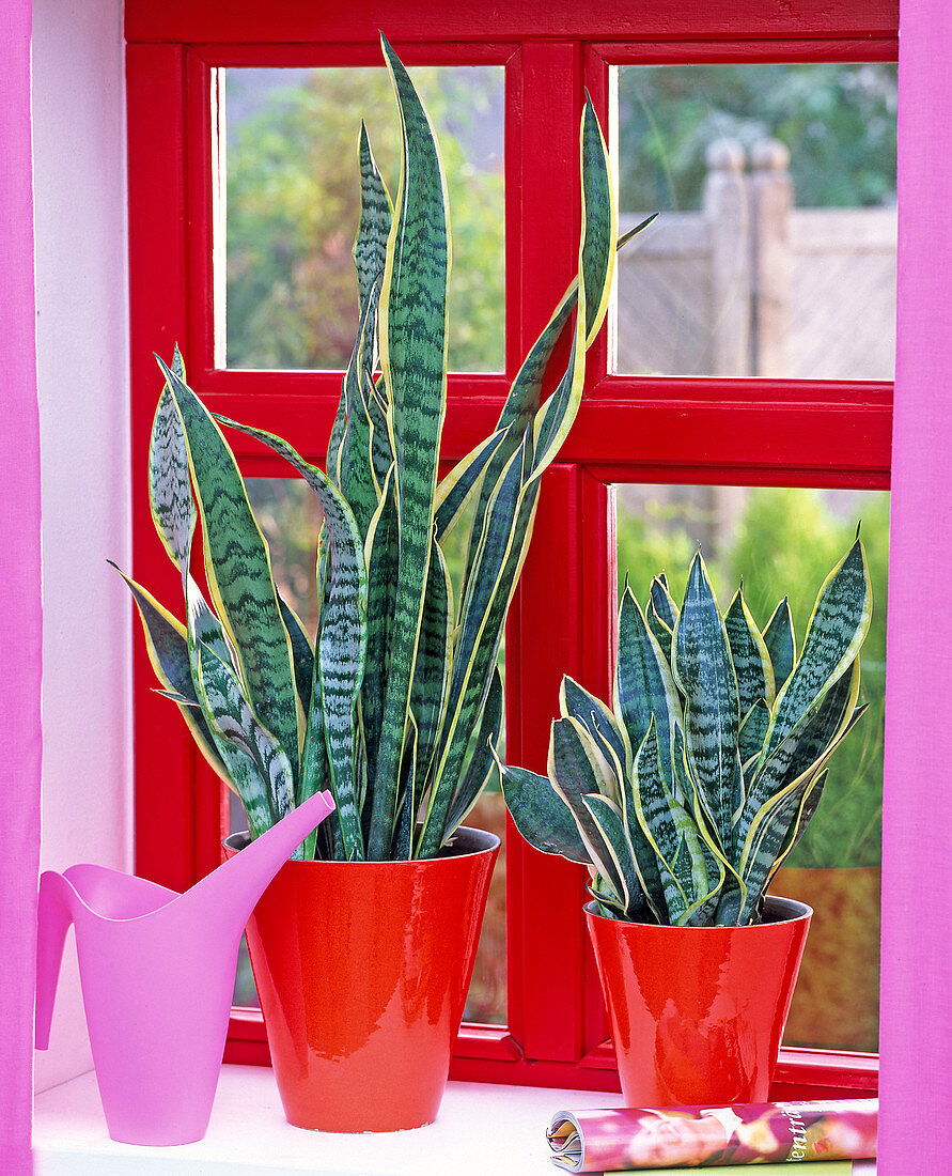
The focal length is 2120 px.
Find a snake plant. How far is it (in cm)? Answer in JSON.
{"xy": [375, 544], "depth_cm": 144.0}
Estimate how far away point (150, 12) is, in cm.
162.1
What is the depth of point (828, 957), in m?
1.582
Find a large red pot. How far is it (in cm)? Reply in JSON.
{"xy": [367, 980], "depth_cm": 142.4}
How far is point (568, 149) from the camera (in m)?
1.554
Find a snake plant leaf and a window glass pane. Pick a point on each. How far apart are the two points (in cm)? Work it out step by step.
Snake plant leaf: pixel (409, 408), depth ≈ 141.5 cm
Window glass pane: pixel (853, 787), depth ≈ 157.5 cm
Difference across the image ≈ 41.9 cm
Depth difference = 157.5 - 141.5 = 16.0 cm
Distance = sqrt(difference across the image^2 + depth difference^2) = sqrt(41.9^2 + 16.0^2) = 44.9 cm
